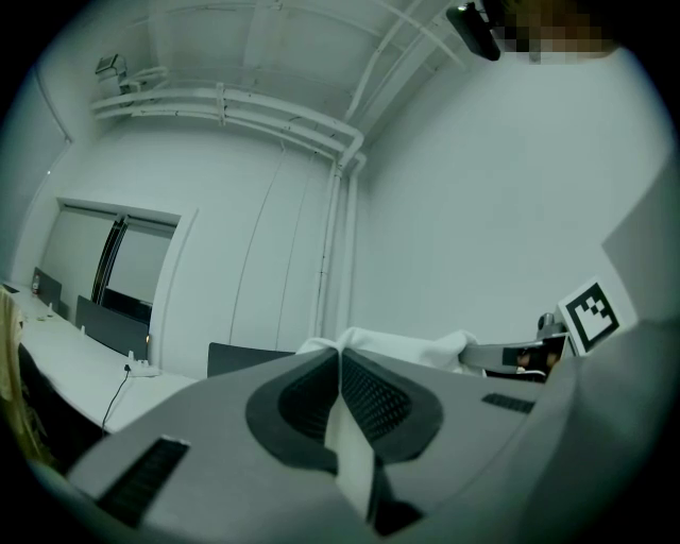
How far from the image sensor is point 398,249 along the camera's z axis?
1148mm

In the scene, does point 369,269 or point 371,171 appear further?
point 371,171

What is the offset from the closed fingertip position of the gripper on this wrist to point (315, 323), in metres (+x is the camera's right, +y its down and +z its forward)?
(-0.174, 0.307, 0.928)

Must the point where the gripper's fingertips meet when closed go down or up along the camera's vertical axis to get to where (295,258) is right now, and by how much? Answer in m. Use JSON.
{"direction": "up", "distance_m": 0.137}

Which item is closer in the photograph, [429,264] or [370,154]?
[429,264]

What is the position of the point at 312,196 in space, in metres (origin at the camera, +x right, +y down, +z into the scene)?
(-0.243, -0.669, 1.364)

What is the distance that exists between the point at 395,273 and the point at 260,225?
1061 millimetres

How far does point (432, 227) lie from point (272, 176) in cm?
134.0

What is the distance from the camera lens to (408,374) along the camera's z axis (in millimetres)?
68

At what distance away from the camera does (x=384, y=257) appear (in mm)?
1288

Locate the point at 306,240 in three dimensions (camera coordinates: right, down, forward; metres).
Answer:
(-0.262, -0.231, 1.237)

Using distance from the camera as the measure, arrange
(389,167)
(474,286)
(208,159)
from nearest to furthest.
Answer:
(474,286) < (208,159) < (389,167)

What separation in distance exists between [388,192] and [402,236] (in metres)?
0.533

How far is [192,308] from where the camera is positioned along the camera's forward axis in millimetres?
788

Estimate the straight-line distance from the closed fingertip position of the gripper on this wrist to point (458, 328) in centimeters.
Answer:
81.6

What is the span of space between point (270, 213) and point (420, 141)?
140.1 cm

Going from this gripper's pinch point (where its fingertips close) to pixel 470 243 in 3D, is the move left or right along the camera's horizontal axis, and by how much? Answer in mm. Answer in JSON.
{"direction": "right", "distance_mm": 649}

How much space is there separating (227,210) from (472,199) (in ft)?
5.206

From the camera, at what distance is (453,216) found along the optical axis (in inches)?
30.81

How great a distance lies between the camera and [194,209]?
89.7 cm

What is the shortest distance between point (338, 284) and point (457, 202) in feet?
3.259

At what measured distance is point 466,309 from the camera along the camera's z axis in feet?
2.081

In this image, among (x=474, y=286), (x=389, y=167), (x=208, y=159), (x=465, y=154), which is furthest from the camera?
(x=389, y=167)

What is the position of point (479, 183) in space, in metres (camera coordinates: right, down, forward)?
(0.752, -0.467, 0.636)

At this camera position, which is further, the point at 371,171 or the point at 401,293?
the point at 371,171

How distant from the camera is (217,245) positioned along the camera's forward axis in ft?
3.087

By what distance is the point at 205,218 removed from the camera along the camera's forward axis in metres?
0.934
